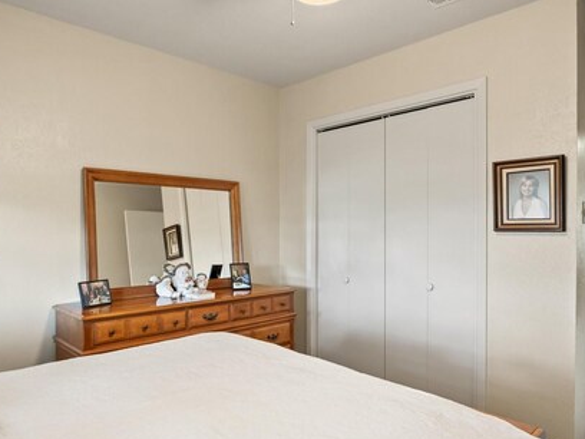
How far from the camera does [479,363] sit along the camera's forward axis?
2612mm

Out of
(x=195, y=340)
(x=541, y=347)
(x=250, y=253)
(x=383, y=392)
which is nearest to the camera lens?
(x=383, y=392)

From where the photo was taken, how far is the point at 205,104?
3371 millimetres

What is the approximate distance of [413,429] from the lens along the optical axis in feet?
3.76

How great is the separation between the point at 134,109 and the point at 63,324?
1.49 metres

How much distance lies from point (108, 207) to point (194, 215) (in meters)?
0.65

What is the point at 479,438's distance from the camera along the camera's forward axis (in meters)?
1.11

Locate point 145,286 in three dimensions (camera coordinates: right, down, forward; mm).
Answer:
(-1008, 459, 2860)

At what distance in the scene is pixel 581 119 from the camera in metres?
2.38

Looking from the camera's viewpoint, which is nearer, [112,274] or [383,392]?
[383,392]

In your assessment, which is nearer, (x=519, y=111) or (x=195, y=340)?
(x=195, y=340)

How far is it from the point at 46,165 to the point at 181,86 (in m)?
1.16

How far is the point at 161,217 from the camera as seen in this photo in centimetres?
302

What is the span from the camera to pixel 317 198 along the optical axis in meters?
3.62

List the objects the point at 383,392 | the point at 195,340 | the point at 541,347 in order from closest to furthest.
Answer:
the point at 383,392, the point at 195,340, the point at 541,347

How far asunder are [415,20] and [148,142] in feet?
6.30

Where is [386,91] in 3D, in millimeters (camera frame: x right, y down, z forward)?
(676, -925, 3156)

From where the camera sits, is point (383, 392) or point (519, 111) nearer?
point (383, 392)

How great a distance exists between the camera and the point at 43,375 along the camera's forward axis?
153 centimetres

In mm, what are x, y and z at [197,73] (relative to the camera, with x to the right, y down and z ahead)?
(-742, -1120, 3313)

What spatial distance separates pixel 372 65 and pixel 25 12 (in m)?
2.28

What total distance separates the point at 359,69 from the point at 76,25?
1979 millimetres

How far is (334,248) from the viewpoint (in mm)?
3477
